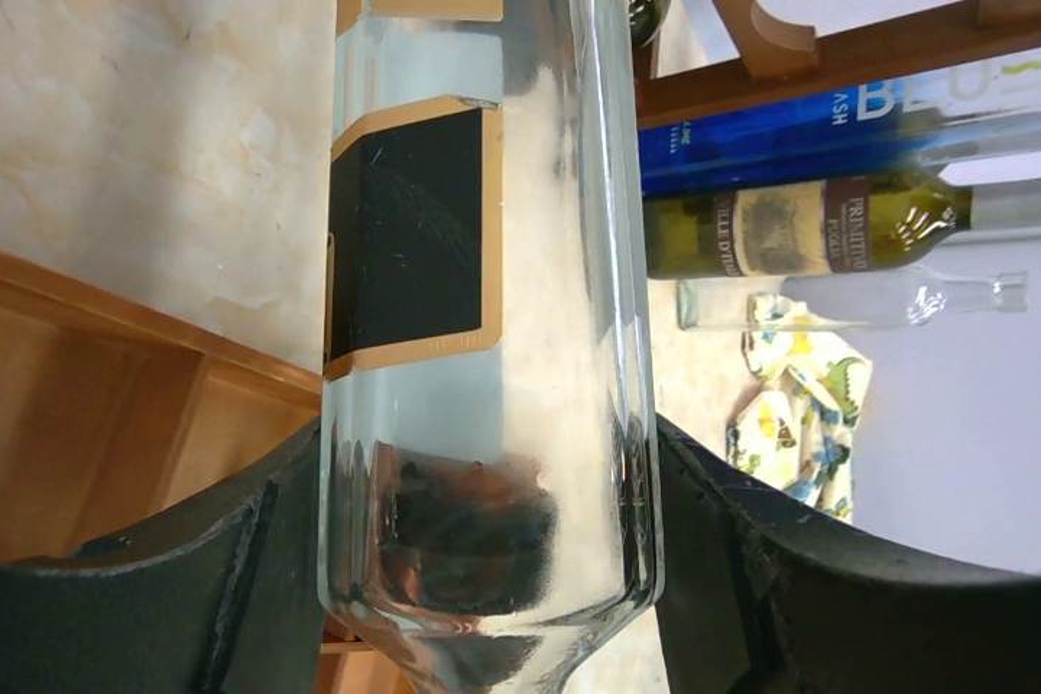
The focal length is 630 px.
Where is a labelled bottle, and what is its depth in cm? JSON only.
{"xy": [859, 223], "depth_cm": 40.4}
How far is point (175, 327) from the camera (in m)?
0.174
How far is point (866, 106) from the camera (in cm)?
40.8
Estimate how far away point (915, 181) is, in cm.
39.7
